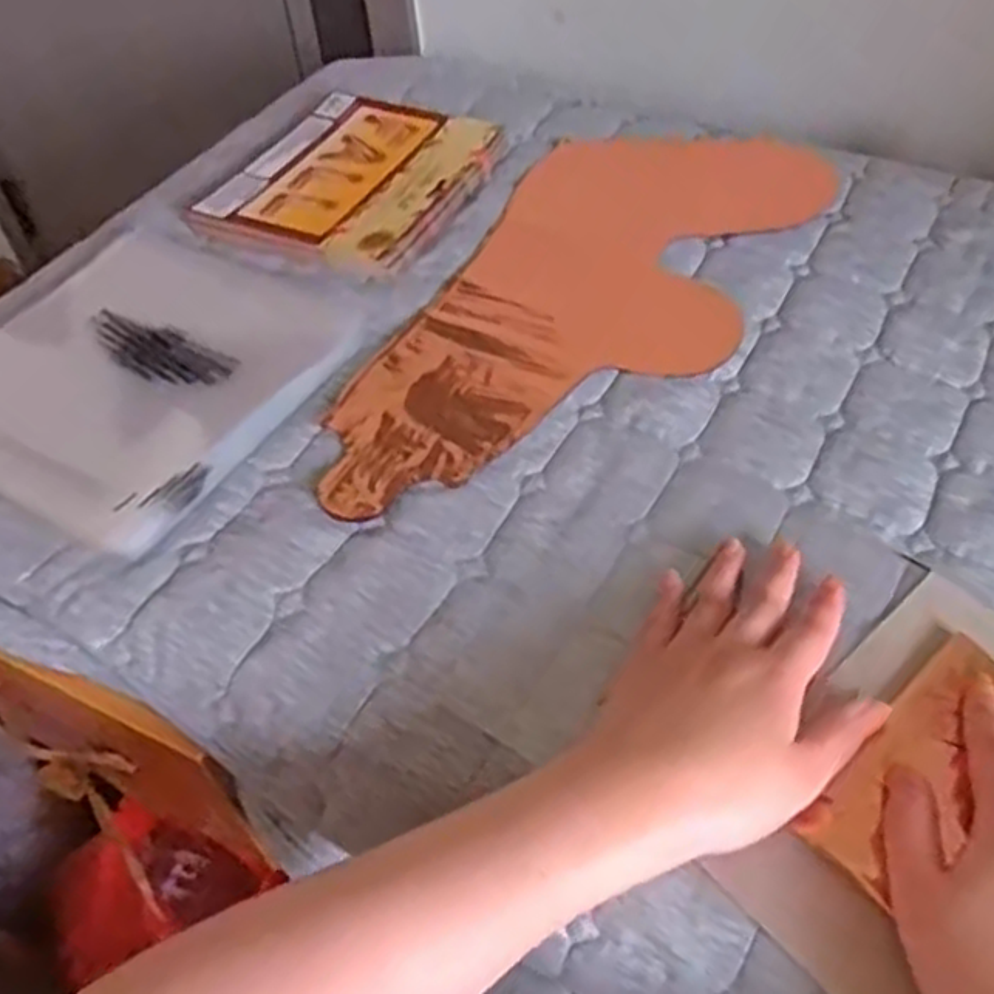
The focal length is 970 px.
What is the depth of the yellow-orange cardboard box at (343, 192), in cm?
73.5
